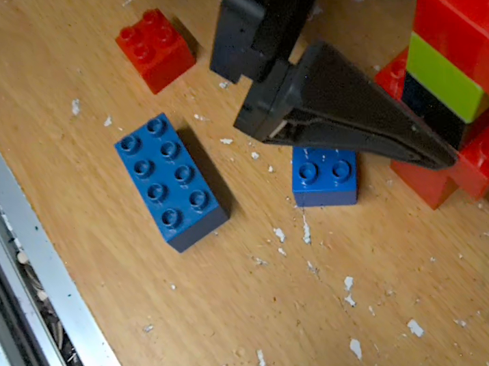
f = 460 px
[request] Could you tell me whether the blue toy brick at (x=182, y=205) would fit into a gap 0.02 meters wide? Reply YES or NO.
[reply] NO.
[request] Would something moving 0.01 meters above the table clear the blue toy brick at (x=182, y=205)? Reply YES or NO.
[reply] NO.
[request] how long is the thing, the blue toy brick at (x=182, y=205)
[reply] 0.065 meters.
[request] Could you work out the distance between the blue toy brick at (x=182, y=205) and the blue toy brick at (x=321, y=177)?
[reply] 0.070 meters.
